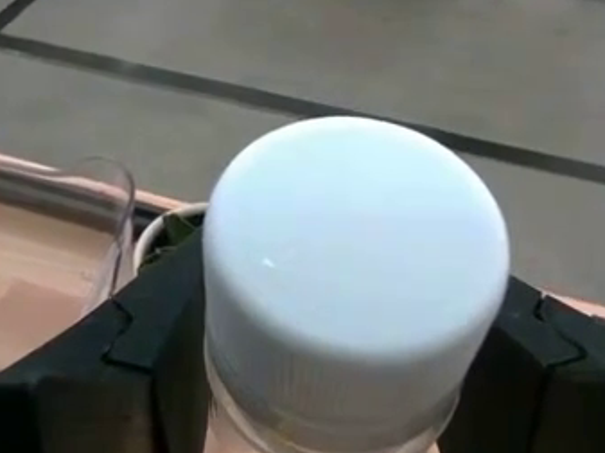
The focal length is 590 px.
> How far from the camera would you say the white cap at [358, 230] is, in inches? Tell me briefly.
The white cap at [358, 230] is at a depth of 2.1 in.
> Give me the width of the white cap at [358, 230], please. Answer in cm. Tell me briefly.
To grasp the white cap at [358, 230], the gripper must open about 2.7 cm.
